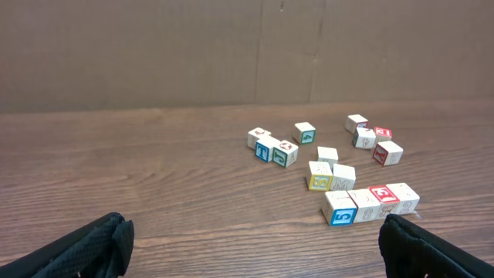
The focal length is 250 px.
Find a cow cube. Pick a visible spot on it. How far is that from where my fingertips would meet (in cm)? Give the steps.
Where the fingertips would meet: at (245, 228), depth: about 9.5 cm
Cow cube: at (338, 208), depth: about 29.9 cm
Ahead = object depth - fingertip depth = 29.9 - 9.5 = 20.4 cm
Right of the fingertips: about 11.0 cm
Down from the fingertips: about 4.8 cm
Total distance = sqrt(ahead^2 + right^2 + down^2) = sqrt(20.4^2 + 11.0^2 + 4.8^2) = 23.7 cm
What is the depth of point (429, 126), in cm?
57.6
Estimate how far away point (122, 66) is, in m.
0.551
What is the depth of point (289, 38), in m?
0.577
